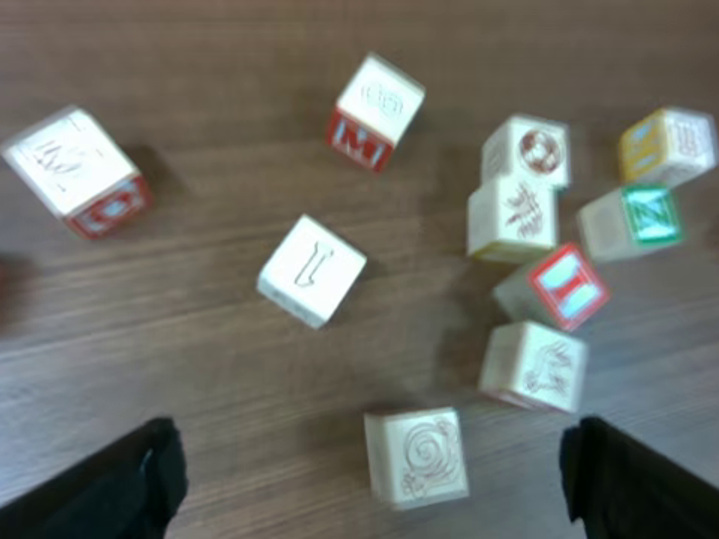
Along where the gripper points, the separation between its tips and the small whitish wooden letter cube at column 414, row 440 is 65 mm.
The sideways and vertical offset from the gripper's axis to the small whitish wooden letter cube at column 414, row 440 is 13 mm to the right and 66 mm down.
